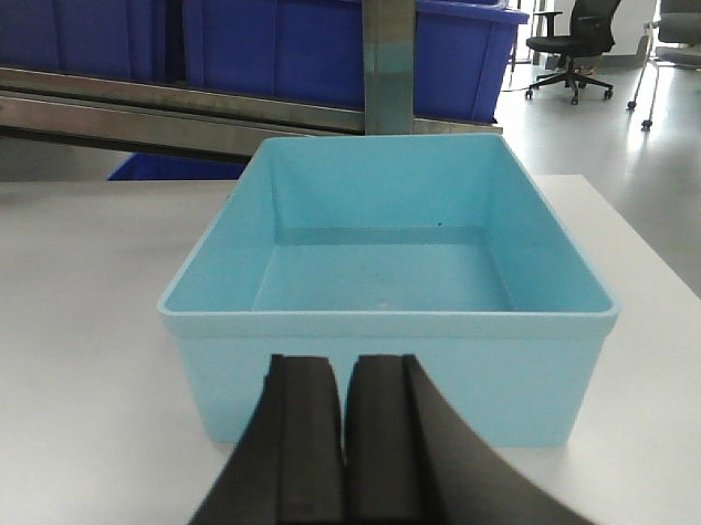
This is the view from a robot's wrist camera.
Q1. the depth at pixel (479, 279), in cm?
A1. 50.2 cm

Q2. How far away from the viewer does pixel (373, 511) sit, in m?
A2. 0.074 m

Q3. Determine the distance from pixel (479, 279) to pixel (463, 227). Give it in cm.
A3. 10.1 cm

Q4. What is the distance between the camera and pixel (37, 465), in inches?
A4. 13.3 in

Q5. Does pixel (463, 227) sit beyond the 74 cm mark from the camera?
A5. no

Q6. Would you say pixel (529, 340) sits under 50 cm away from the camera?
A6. yes

